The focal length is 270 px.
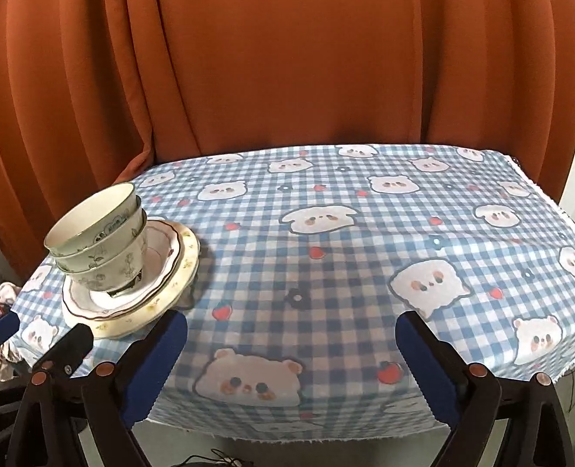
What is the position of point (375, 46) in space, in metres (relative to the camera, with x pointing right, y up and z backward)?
(0.203, 0.439, -0.486)

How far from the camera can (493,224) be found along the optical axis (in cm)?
36.4

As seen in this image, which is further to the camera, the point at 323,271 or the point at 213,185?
the point at 213,185

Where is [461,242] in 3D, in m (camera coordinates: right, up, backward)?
(0.254, -0.012, -0.329)

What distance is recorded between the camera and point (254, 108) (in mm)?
611

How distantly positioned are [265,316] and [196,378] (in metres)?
0.100

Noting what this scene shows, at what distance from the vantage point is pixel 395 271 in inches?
12.12

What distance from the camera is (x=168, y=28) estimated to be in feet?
1.481

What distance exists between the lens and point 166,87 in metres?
0.542

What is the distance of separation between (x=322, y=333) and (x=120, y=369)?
214mm

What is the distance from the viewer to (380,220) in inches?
15.65

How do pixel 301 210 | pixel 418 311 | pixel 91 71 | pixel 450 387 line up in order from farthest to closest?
pixel 91 71, pixel 301 210, pixel 418 311, pixel 450 387

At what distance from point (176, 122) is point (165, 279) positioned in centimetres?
51.4

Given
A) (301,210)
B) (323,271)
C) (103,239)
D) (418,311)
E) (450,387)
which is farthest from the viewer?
(301,210)

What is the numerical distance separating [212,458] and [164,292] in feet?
2.732

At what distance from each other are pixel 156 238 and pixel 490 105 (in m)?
0.879

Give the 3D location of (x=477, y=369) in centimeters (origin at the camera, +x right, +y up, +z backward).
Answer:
(6.3, -4.5, -6.3)

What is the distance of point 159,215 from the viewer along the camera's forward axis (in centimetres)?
46.3

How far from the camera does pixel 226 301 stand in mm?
294

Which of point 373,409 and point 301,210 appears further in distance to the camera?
point 301,210

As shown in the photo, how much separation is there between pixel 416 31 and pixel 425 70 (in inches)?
4.55

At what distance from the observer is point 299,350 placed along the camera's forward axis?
23.9 cm

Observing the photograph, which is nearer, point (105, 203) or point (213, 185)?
point (105, 203)
